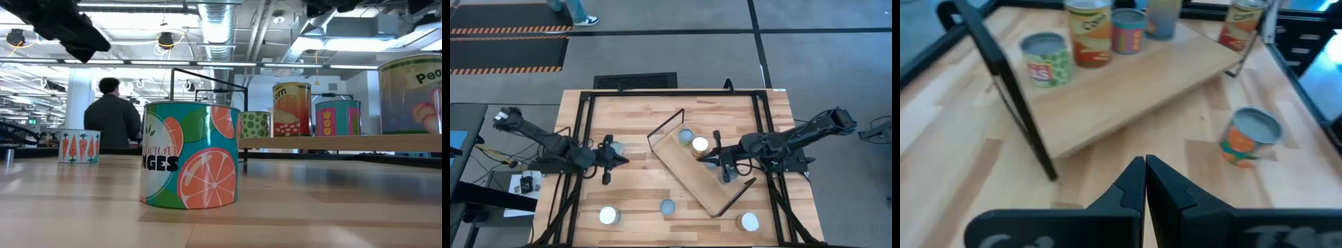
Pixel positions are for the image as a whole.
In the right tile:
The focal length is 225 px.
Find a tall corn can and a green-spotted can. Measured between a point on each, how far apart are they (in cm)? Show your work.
Tall corn can: at (1089, 31), depth ≈ 32.6 cm
Green-spotted can: at (1044, 60), depth ≈ 30.3 cm
Difference in the image plane ≈ 7.6 cm
Depth difference = 32.6 - 30.3 = 2.3 cm
Distance = √(difference in the image plane² + depth difference²) = √(7.6² + 2.3²) = 7.9 cm
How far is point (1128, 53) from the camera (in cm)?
40.6
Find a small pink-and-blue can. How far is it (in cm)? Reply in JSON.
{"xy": [1128, 31], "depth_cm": 37.7}
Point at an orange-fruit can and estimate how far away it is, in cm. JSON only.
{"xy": [1250, 136], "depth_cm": 27.8}
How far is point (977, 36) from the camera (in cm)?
17.0
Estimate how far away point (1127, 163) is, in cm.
30.9
